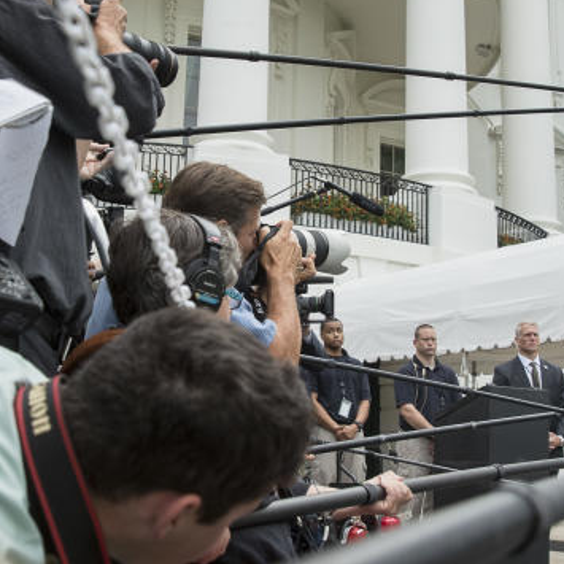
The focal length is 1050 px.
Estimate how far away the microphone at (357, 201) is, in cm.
488.7
